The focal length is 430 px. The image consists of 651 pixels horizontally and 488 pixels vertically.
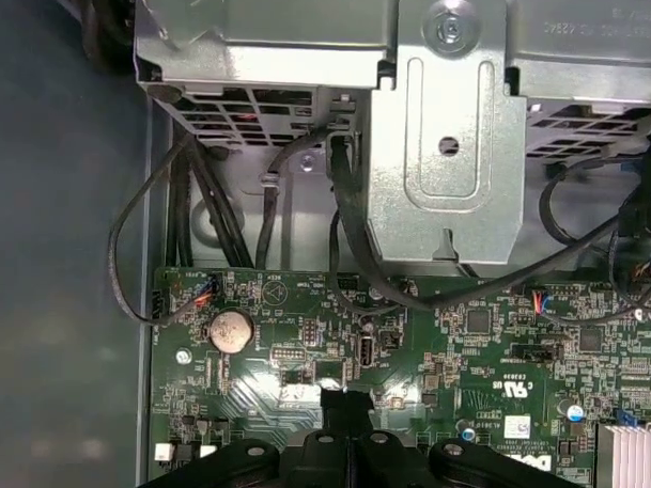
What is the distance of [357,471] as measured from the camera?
0.359ft

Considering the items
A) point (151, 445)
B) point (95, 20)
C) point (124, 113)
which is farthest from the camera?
point (151, 445)

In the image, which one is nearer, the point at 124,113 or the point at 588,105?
the point at 588,105

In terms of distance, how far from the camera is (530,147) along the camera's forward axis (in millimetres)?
199

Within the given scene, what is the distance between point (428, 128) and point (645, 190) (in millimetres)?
99

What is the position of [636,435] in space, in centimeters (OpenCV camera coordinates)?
(15.3, 9.4, 20.8)

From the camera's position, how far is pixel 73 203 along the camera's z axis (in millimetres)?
141

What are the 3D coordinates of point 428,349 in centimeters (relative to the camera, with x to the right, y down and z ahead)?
(5.2, 5.3, 21.4)

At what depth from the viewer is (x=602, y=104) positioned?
0.139m

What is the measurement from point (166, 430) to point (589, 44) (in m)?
0.239

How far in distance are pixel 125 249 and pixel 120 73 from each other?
2.82 inches

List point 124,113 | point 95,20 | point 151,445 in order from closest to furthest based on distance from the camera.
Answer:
1. point 95,20
2. point 124,113
3. point 151,445

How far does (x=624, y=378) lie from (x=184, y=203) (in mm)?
246

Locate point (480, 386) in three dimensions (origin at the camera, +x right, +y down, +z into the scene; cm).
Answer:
(7.9, 7.2, 21.4)

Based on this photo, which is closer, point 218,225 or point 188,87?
point 188,87

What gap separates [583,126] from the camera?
0.164 meters

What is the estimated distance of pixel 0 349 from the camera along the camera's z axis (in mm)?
108

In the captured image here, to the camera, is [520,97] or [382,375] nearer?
[520,97]

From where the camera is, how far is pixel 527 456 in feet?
0.702

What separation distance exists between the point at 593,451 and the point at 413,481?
0.186m

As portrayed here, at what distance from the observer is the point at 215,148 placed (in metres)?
0.220

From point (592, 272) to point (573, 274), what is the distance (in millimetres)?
12

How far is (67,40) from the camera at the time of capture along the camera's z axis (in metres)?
0.135
